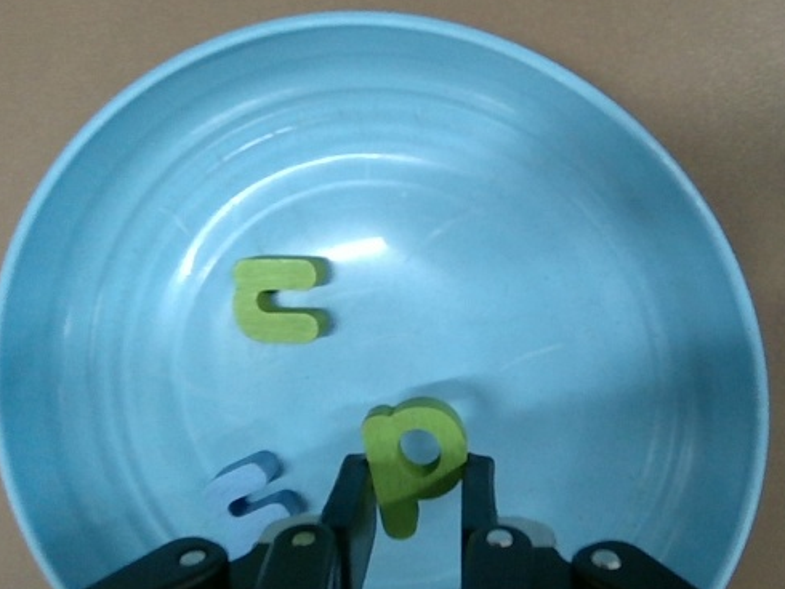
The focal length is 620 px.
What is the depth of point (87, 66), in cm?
17.7
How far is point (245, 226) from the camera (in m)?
0.174
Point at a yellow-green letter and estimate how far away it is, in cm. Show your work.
Position in the image: (249, 303)
Opposite edges: (281, 256), (281, 343)
Size in pixels = 343 - 256 = 87 px
Physical size: about 2.4 cm
Distance from the camera = focal length * physical size / size in pixels = 620 * 2.4 / 87 = 17.1 cm
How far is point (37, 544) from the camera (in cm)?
16.8
